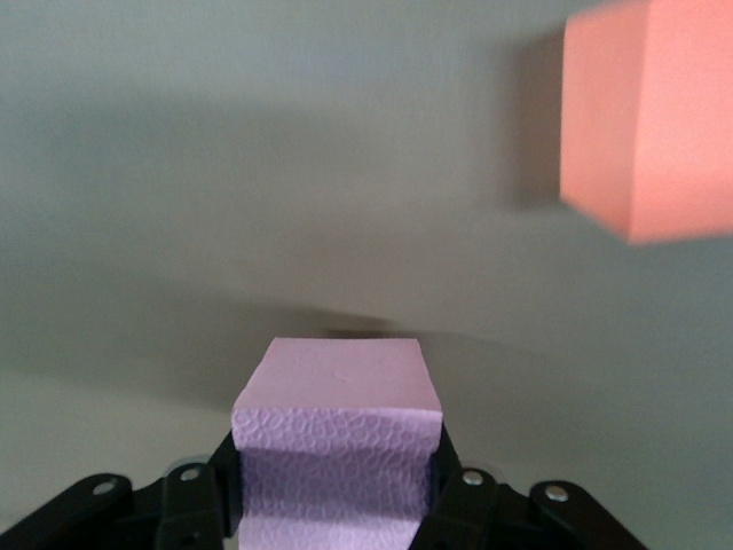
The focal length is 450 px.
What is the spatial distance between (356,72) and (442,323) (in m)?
0.110

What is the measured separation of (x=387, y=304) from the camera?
198mm

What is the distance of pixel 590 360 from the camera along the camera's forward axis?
7.97 inches

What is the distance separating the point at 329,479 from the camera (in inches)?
4.77

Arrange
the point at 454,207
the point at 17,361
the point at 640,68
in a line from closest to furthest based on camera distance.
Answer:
the point at 640,68 < the point at 454,207 < the point at 17,361

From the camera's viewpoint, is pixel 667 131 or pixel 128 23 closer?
pixel 667 131

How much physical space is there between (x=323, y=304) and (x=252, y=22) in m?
0.114

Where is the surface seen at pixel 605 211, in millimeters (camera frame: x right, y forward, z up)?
(75, 141, 22)

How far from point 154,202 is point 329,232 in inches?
2.98

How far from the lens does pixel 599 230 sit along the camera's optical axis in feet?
0.591

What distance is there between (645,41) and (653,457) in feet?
0.656

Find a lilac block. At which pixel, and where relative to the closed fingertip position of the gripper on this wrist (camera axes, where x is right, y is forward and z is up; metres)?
(337, 441), offset (0.002, -0.045, 0.019)

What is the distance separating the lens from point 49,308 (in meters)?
0.211

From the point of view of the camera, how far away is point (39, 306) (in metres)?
0.211

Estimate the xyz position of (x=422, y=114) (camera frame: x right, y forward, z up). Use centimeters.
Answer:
(2.0, 16.8, 6.3)

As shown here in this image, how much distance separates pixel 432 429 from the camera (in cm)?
12.0

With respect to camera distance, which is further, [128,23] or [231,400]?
[231,400]

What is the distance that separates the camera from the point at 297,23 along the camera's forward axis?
6.28 inches
